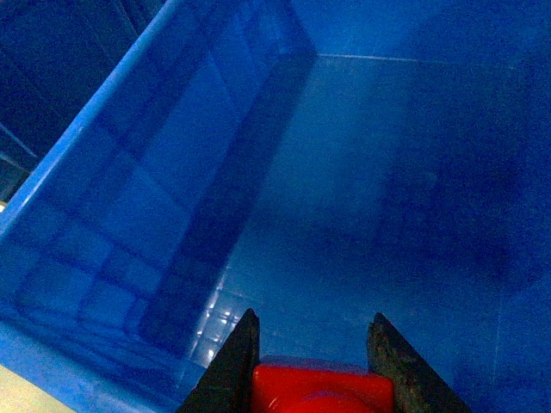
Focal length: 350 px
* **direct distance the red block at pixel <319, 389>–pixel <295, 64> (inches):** 17.1
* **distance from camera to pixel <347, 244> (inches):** 12.9
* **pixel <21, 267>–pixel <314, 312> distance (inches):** 8.5
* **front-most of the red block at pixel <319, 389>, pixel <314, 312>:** red block at pixel <319, 389>
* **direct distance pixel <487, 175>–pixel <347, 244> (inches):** 5.9
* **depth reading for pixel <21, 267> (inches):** 8.4
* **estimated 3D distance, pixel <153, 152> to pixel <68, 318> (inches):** 5.7
